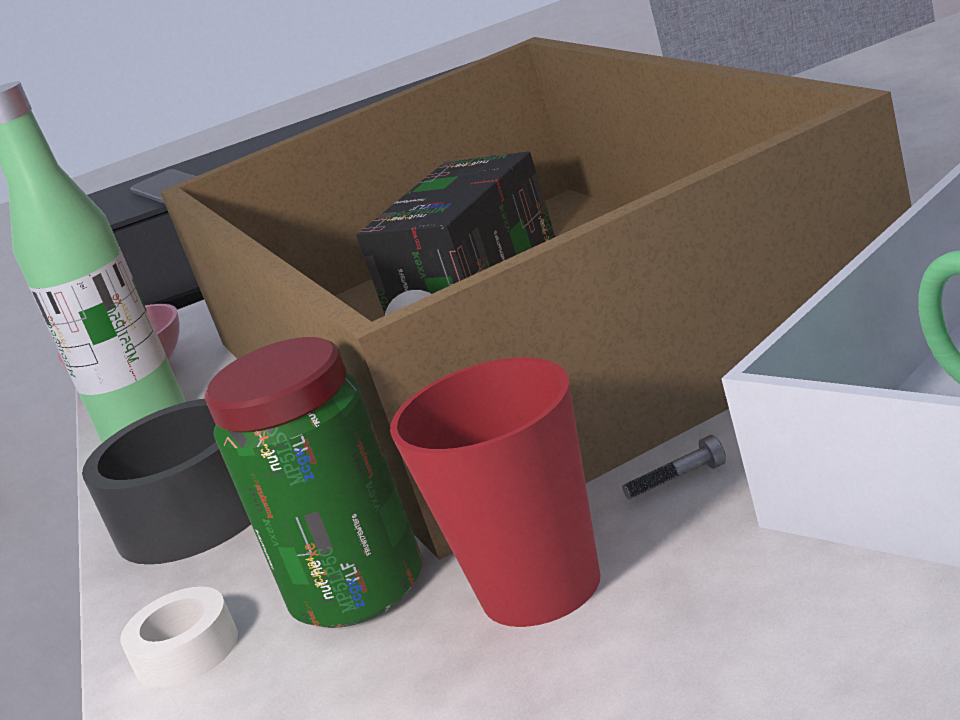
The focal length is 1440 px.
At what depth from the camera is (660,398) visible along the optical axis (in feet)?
2.329

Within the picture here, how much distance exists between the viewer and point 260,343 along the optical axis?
0.878m

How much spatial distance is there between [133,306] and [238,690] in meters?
0.335

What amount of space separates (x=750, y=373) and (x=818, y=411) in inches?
1.58

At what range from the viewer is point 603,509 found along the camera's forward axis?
0.679m

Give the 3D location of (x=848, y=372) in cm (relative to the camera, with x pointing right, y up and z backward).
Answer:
(16.9, -0.6, -65.8)

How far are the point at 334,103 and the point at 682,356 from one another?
4.411 m

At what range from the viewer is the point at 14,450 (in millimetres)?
2974

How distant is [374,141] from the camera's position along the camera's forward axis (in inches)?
40.35

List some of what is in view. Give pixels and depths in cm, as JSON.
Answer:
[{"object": "bolt", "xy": [679, 467], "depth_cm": 67.3}, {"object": "cup", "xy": [506, 485], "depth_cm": 57.2}]

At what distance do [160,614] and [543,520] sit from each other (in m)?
0.209

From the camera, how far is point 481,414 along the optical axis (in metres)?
0.636

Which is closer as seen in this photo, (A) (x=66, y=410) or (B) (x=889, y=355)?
(B) (x=889, y=355)

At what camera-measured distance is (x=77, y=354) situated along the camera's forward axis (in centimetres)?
88.9

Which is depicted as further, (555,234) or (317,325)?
(555,234)

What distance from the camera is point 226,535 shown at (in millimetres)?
761

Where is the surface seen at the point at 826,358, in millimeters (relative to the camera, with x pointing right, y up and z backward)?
(155, 1, -643)

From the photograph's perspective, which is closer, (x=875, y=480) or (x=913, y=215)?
(x=875, y=480)
